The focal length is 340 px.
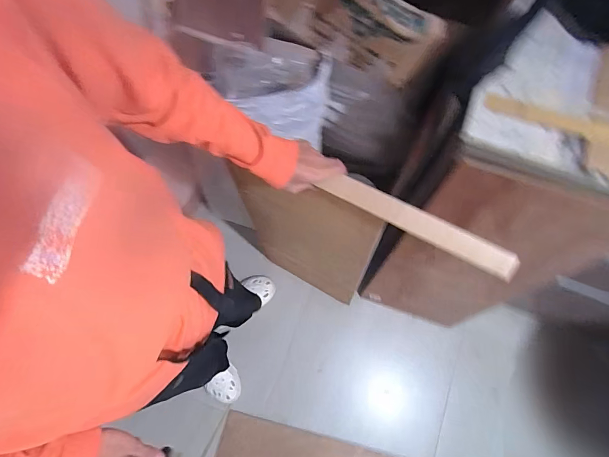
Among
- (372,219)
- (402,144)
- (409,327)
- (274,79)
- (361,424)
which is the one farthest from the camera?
(409,327)

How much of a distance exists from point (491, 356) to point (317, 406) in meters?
0.668

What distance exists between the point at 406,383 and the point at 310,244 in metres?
0.750

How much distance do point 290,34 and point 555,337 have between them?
1.282 m

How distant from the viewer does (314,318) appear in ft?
4.646

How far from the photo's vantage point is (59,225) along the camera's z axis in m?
0.204

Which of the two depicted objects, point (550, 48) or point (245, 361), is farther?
point (245, 361)

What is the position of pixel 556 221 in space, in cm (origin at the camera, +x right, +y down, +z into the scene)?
(47.5, -1.4, 64.6)

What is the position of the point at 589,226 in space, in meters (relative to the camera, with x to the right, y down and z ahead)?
(0.521, -0.004, 0.627)

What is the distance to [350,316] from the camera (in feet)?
4.607

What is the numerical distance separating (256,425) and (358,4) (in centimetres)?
129.6

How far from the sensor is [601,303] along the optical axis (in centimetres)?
94.7

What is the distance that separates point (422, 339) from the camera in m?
1.341

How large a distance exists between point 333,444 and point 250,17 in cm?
129.5

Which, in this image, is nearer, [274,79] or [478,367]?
[274,79]

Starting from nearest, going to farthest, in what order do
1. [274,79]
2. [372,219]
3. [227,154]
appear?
[227,154] → [372,219] → [274,79]

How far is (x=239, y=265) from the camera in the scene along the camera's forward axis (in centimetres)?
138.7

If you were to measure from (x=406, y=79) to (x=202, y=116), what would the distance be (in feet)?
1.625

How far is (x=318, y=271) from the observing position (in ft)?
3.519

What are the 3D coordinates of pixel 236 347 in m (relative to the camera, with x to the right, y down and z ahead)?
(-0.271, 0.473, 1.360)

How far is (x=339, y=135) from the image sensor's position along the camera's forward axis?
1.125m

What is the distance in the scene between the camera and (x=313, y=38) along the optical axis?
0.704 m

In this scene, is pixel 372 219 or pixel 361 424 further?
pixel 361 424
